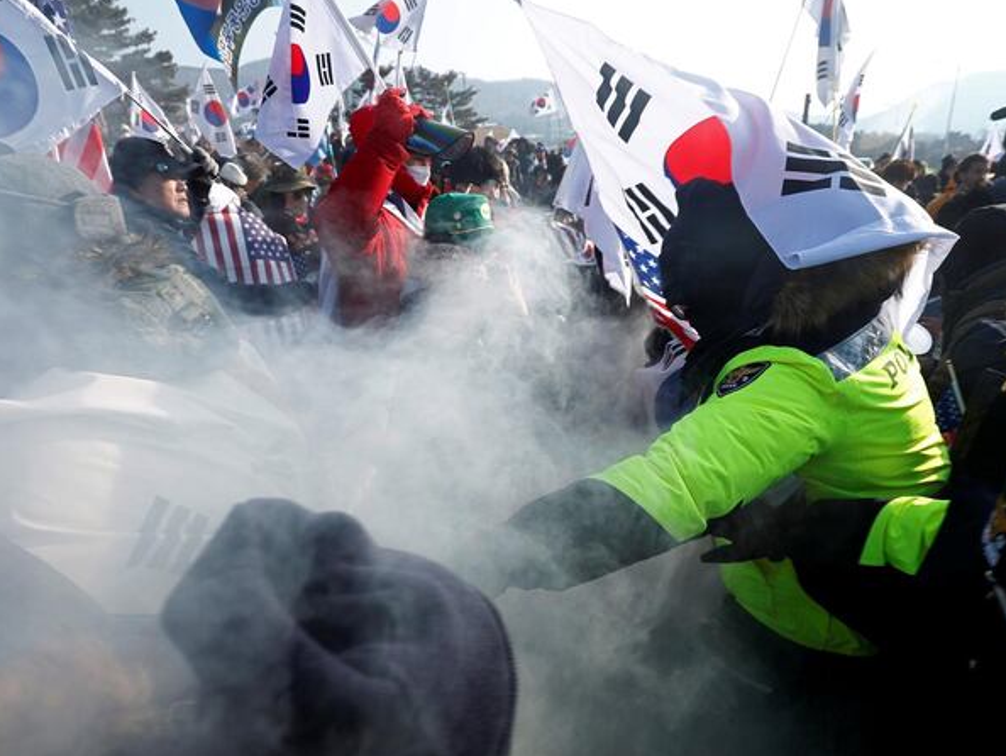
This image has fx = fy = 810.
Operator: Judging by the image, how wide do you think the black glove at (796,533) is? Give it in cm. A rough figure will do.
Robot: 10 cm
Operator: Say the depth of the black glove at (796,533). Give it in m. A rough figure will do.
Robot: 1.20 m
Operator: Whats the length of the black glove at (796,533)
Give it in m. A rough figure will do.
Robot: 0.24 m
